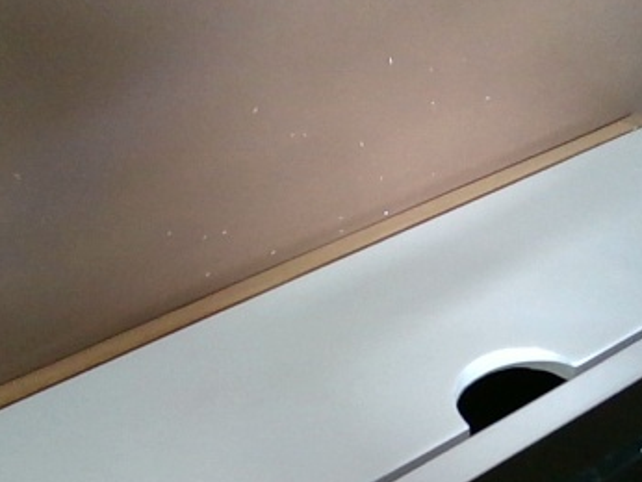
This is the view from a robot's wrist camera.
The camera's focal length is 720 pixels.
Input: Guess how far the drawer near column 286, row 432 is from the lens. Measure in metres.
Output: 0.217
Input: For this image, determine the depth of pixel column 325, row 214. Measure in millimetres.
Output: 289
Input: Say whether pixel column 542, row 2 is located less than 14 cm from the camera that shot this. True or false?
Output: false
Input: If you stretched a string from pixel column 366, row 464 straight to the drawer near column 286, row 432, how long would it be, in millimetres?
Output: 28
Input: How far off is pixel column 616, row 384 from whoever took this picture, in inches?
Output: 8.5
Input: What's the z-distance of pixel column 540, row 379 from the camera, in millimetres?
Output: 233
